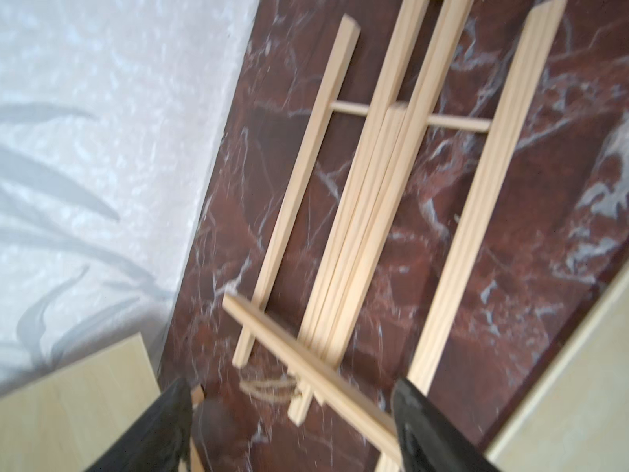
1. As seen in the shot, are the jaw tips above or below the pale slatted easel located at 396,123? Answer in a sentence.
The jaw tips appear below the pale slatted easel located at 396,123 in the shot.
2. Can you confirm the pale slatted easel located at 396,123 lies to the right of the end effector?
yes
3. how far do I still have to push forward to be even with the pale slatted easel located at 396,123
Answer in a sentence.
The forward distance from the fingertips along the approach axis to the pale slatted easel located at 396,123 is 0.148 metres.
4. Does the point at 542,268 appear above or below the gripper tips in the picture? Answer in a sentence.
In the picture, the point at 542,268 is above the gripper tips.
